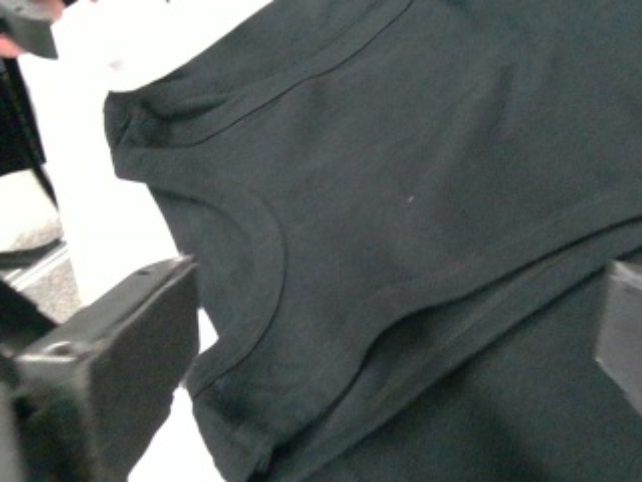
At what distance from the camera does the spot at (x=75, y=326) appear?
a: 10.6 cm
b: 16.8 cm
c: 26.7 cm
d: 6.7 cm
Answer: d
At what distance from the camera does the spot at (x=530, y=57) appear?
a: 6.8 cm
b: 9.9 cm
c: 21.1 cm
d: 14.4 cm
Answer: c
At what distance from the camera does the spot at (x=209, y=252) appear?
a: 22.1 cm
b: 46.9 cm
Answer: a
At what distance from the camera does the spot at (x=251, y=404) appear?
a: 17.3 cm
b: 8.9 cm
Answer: a
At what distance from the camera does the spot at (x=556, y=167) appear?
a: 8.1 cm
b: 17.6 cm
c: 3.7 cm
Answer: b
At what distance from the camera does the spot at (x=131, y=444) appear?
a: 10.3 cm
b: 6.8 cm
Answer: b
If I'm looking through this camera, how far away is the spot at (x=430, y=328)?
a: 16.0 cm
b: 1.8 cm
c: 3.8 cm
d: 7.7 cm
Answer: a
